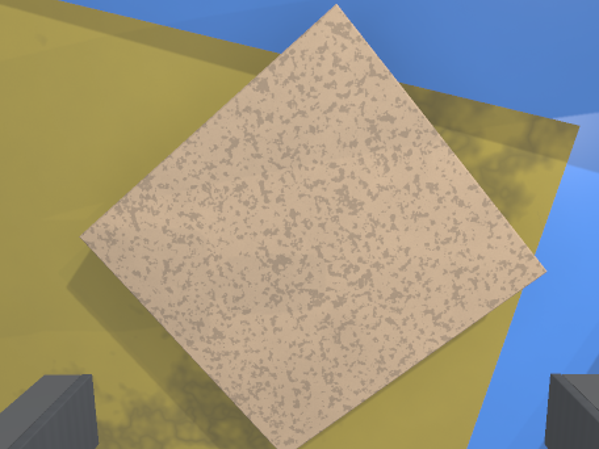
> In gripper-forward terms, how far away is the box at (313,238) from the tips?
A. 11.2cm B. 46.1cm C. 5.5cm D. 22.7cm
A
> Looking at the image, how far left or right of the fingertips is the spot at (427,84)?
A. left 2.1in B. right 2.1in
B
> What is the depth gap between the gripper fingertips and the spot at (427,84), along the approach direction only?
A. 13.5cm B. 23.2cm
A
